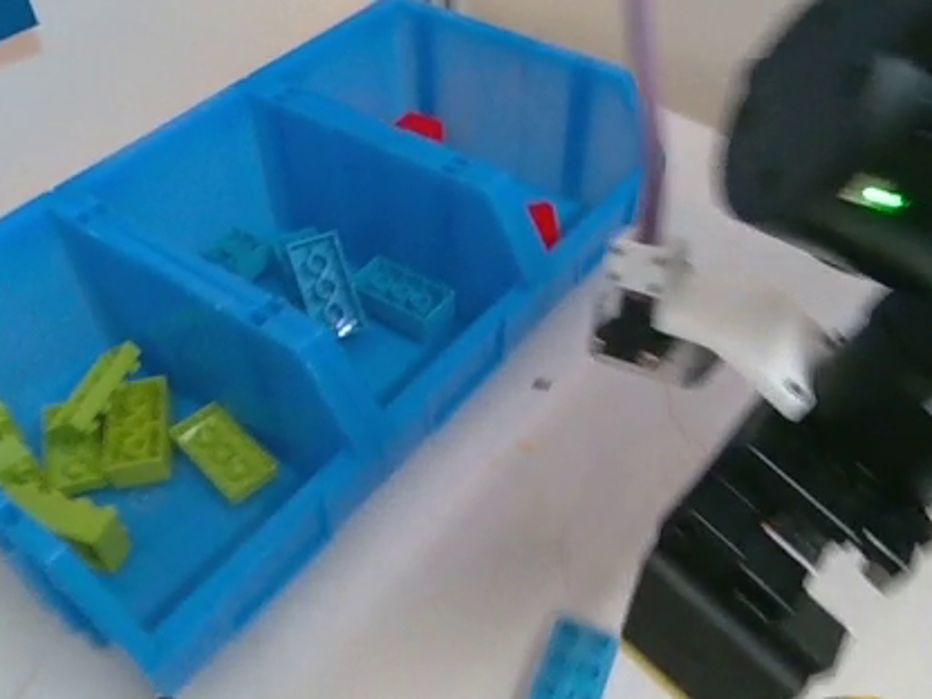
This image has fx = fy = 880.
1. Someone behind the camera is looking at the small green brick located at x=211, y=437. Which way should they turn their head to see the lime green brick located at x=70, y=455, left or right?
Left.
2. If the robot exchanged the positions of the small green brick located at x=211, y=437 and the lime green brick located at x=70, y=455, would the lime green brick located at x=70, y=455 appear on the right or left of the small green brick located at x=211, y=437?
Right.
